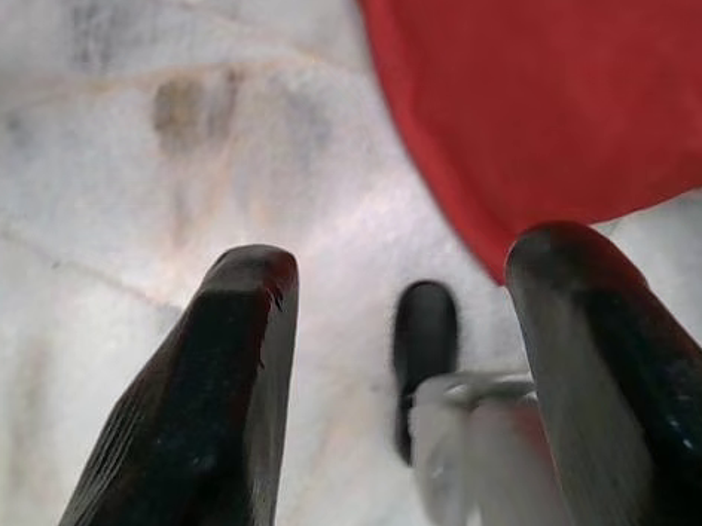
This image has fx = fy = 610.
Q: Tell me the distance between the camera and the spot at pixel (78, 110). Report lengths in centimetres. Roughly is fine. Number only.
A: 69
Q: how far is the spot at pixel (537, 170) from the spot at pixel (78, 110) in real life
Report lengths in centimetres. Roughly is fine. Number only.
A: 52
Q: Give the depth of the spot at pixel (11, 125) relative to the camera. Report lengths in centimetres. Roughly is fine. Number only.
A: 70
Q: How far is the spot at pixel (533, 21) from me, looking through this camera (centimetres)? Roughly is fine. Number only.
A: 43
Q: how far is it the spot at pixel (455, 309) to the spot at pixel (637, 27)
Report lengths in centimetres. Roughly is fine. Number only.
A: 35
